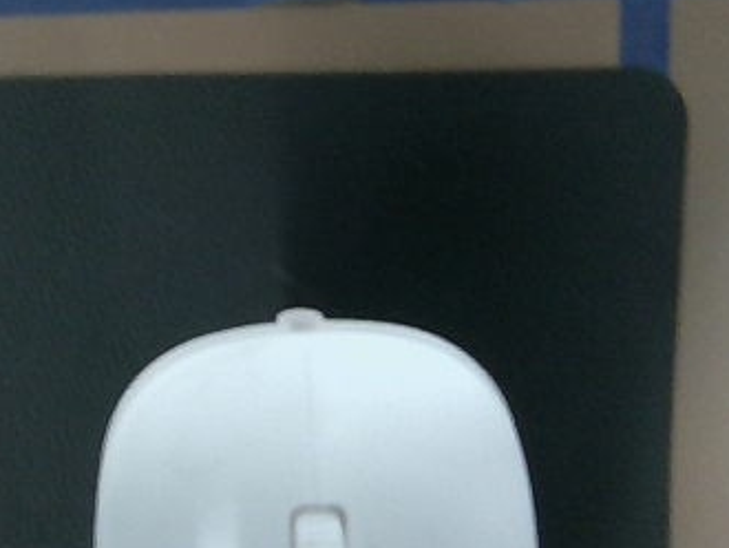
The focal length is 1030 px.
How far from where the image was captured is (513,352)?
0.699 ft

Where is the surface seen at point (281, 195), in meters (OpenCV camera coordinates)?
(-0.016, -0.015, 0.200)

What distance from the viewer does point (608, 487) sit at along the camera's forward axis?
0.222 meters

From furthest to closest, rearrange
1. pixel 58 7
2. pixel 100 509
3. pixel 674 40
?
pixel 674 40, pixel 58 7, pixel 100 509

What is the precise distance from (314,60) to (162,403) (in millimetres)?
87

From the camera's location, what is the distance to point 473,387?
0.465 feet

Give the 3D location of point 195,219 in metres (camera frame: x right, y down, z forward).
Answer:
(-0.033, -0.011, 0.198)

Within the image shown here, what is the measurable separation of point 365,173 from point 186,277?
0.040 metres

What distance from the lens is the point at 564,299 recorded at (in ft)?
0.698

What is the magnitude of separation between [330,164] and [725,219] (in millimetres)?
80

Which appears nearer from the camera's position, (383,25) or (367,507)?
(367,507)

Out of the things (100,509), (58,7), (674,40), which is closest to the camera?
(100,509)

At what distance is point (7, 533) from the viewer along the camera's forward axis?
0.668ft

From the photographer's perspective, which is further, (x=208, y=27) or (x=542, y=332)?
(x=542, y=332)

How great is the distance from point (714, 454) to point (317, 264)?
0.093 m

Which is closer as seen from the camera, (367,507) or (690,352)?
(367,507)

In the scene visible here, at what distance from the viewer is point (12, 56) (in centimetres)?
18.7

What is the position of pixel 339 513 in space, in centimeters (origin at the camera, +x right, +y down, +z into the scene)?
(-0.3, 3.2, 13.7)

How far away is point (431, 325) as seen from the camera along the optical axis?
209 millimetres

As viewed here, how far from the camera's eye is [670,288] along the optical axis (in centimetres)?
21.6

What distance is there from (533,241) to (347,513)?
0.089 metres

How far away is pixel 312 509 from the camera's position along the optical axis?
0.136 metres

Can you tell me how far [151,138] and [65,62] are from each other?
22 millimetres
